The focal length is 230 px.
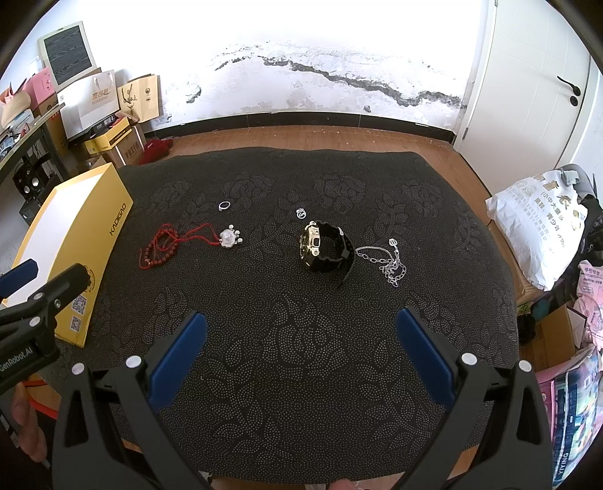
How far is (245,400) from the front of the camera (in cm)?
19.7

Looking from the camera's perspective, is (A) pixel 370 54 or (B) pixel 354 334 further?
(A) pixel 370 54

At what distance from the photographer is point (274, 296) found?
27.2 centimetres

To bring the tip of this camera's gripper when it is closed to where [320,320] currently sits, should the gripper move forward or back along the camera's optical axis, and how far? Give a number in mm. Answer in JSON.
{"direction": "forward", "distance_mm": 125}

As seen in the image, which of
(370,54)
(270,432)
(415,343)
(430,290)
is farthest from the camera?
(370,54)

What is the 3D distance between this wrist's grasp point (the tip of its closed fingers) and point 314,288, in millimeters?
150

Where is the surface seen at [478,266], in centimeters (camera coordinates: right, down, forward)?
(28.1, 3.1, 29.1)

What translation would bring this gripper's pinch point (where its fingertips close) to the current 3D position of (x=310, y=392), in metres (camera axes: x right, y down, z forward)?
(0.007, 0.114, 0.076)

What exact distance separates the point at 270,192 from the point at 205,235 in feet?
0.425

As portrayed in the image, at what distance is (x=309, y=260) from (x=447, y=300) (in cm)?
19.5

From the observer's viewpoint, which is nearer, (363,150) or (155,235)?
(155,235)

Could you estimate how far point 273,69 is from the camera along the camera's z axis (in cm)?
113.4

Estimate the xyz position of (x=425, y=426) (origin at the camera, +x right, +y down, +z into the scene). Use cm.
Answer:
(13.5, 19.8, 16.8)

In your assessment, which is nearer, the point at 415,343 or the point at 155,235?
the point at 415,343

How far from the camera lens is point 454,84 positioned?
1.073 metres

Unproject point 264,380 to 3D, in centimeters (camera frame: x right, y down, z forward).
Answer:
(-4.1, 14.1, 21.2)

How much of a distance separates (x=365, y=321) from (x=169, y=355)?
22.4cm

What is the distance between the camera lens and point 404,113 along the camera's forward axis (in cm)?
133.9

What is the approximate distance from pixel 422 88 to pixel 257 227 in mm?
1623

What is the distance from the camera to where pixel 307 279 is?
0.285 metres

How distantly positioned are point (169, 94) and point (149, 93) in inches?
6.45

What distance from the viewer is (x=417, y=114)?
133.5 centimetres

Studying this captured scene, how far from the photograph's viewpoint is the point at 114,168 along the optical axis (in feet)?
0.971

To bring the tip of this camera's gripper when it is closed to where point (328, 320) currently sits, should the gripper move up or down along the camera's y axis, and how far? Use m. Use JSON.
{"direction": "down", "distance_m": 0.048}

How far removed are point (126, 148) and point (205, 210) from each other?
53.34 inches

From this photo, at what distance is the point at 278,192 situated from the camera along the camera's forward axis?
380mm

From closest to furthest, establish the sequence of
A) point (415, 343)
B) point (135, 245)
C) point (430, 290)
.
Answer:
1. point (415, 343)
2. point (430, 290)
3. point (135, 245)
